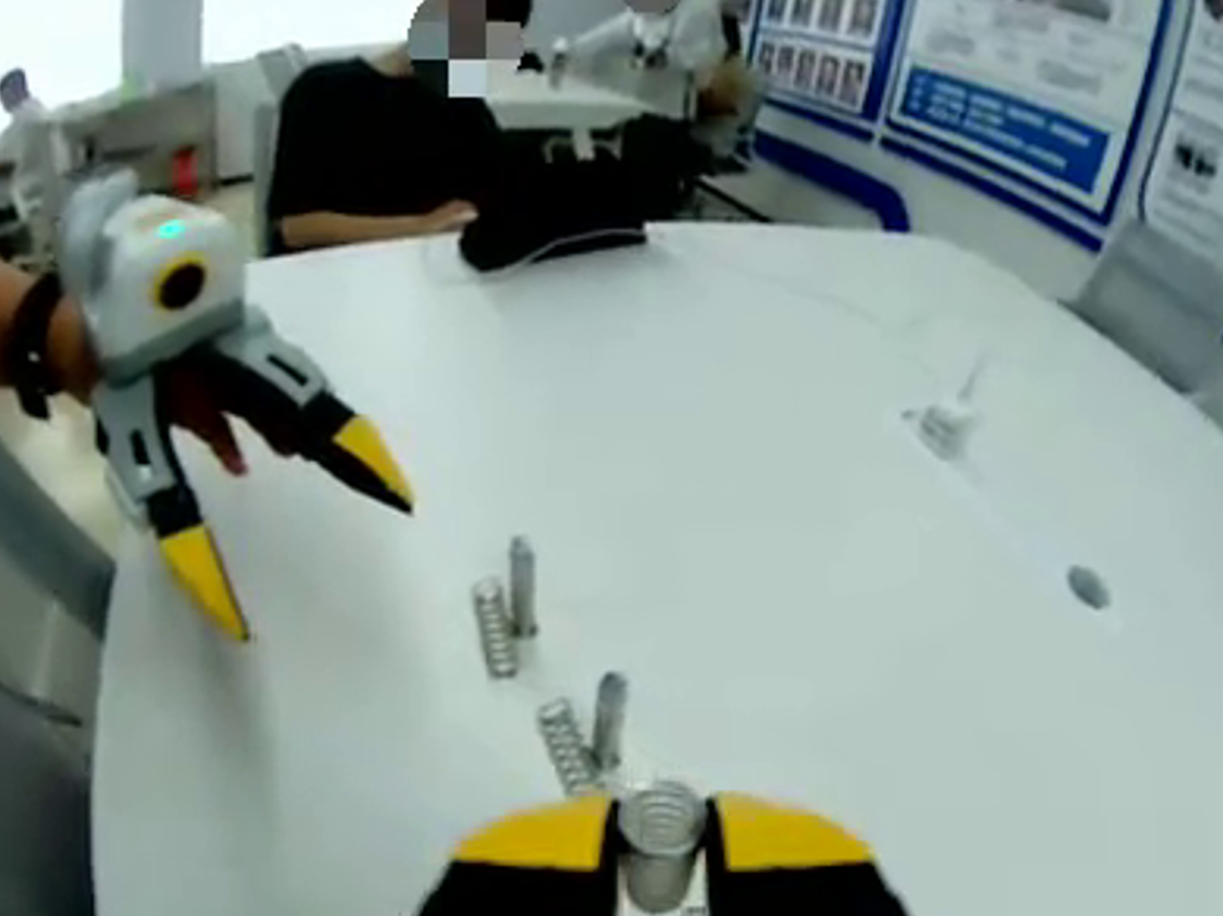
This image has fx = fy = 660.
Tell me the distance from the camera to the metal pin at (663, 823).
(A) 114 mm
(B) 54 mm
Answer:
(A)
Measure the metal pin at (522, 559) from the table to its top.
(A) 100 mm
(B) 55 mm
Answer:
(B)
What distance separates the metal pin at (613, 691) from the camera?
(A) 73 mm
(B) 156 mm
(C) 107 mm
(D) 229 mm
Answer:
(D)
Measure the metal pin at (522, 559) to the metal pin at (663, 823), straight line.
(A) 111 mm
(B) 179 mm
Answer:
(B)
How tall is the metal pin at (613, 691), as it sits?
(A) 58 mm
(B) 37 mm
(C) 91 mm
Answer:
(A)
